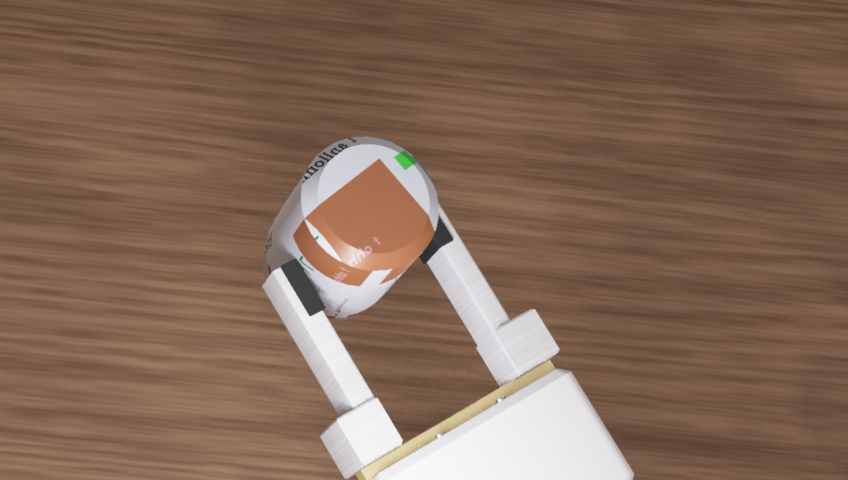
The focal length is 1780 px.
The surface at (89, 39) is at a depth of 1083mm.
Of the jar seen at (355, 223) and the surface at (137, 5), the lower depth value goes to the jar seen at (355, 223).
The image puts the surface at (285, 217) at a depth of 800mm.
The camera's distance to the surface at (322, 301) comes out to 815mm.
